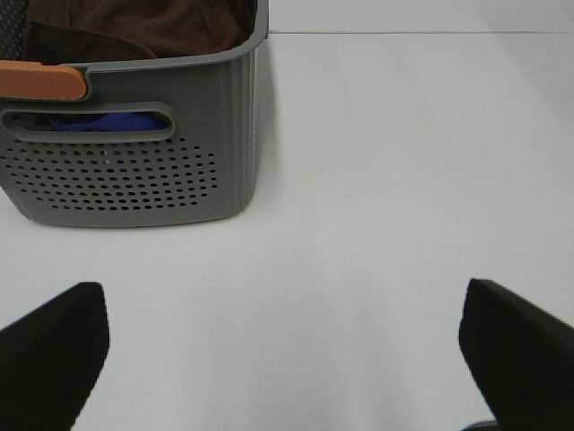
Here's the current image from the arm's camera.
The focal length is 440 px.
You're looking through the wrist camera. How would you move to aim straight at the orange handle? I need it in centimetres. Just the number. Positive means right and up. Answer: -15.5, 3.9
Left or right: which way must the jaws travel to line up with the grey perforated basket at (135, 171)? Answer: left
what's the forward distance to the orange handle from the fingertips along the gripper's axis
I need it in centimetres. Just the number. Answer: 19.6
